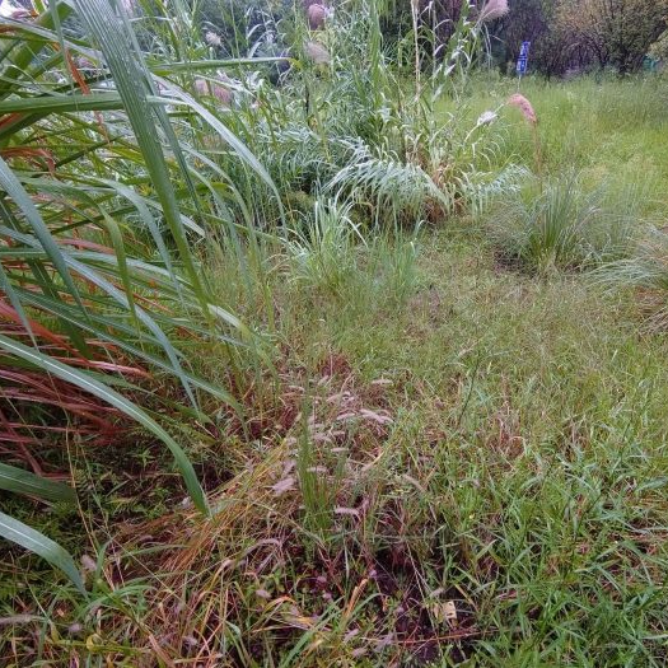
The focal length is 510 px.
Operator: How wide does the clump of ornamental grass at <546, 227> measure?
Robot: About 791mm.
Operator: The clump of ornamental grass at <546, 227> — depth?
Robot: 3764mm, roughly.
